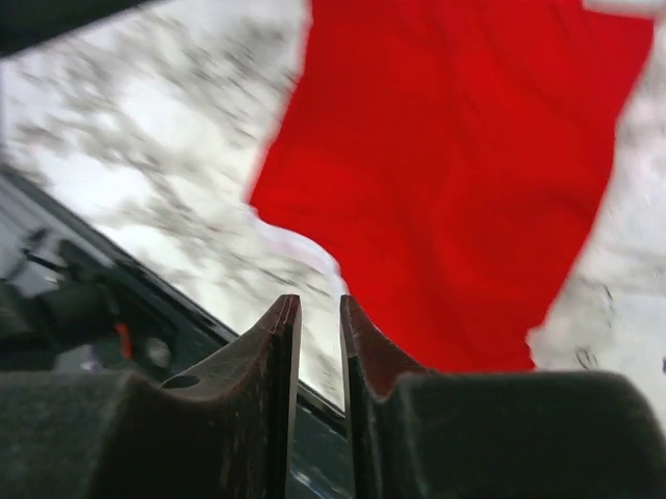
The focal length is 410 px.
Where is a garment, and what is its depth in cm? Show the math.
Pixel: (440, 153)
Edge pixels: (286, 112), (596, 211)
Size in pixels = √((596 − 286)² + (211 − 112)²) = 325 px
Actual size ≈ 16.7 cm
Depth = focal length × actual size ÷ size in pixels = 410 × 16.7 ÷ 325 = 21.1 cm
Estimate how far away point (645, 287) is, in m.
0.182
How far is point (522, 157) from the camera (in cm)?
17.9
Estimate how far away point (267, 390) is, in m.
0.090
